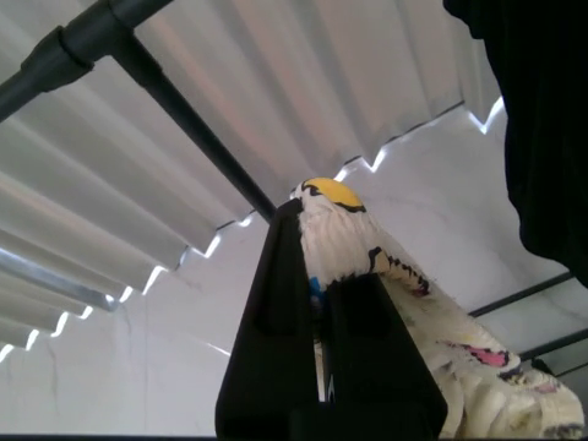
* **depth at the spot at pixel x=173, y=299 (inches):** 61.5
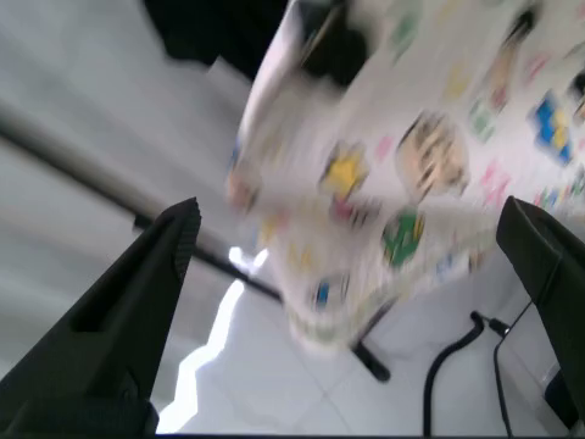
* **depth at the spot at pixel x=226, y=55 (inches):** 27.4
